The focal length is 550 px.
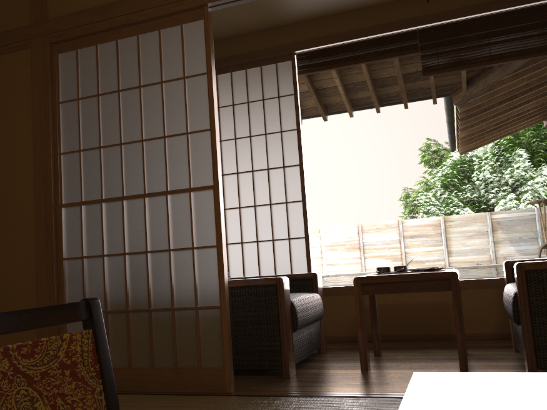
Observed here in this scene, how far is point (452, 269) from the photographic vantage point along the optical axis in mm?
3172

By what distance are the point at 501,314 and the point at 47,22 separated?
342 cm

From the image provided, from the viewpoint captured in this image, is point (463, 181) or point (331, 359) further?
point (463, 181)

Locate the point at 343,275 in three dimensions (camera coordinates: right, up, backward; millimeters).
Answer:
(1210, -1218, -9637)

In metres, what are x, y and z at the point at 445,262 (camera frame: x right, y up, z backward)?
(2.99, -1.01, -9.73)

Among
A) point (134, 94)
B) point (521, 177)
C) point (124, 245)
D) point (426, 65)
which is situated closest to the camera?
point (124, 245)

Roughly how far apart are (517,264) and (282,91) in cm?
715

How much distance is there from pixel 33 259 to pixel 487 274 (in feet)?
16.0

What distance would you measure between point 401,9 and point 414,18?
13 centimetres

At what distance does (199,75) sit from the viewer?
112 inches

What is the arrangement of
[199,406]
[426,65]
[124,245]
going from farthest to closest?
[426,65], [124,245], [199,406]

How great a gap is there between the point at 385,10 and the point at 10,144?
2827mm

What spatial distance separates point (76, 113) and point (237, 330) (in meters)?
4.82

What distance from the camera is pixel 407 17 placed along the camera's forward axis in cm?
418

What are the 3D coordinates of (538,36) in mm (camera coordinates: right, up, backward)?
(1855, 1180, -3945)

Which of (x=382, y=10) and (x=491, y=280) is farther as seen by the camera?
(x=382, y=10)

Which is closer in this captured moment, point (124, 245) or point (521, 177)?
point (124, 245)

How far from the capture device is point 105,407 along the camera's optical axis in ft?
3.68

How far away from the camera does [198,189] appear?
2.78 metres

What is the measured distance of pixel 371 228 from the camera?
402 inches

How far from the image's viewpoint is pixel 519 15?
4.00 m

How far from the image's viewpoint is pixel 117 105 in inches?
263

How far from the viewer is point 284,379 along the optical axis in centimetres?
289
